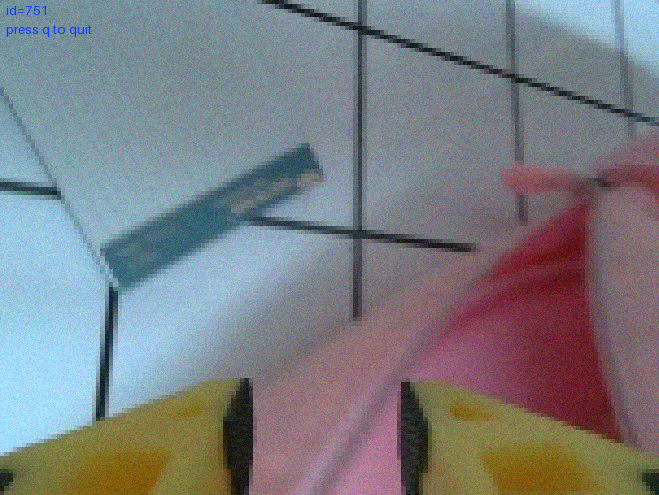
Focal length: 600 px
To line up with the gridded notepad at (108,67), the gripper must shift left.
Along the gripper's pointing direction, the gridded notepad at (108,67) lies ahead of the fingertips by 15.3 centimeters.
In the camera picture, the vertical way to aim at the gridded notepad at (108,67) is up.
